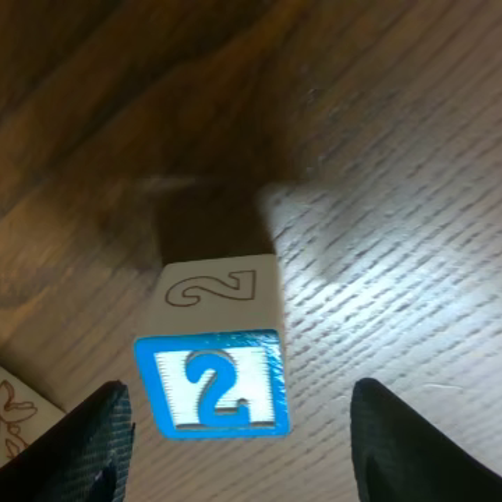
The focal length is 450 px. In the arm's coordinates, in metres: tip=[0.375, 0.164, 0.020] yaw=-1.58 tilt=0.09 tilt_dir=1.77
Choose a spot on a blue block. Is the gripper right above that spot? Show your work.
Blue block: pixel (209, 371)
Spot straight below the gripper: (234, 415)
Error right in the picture ≈ -0.004 m
Error up in the picture ≈ 0.011 m
Picture right, in the arm's axes = (cos(yaw), sin(yaw)) = (cos(-1.58), sin(-1.58)) = (-0.009, -1.000)
Picture up, in the arm's axes = (-sin(yaw), cos(yaw)) = (1.000, -0.009)
Move = error right × picture right + error up × picture up = -0.004 × (-0.009, -1.000) + 0.011 × (1.000, -0.009) = (0.011, 0.004) m
New position = tip + move = (0.375, 0.164) + (0.011, 0.004) = (0.386, 0.168) m
Distance to move = √(0.011² + 0.004²) = 0.012 m
Lined up (within 0.02 m)? 0.012 < 0.02, so yes
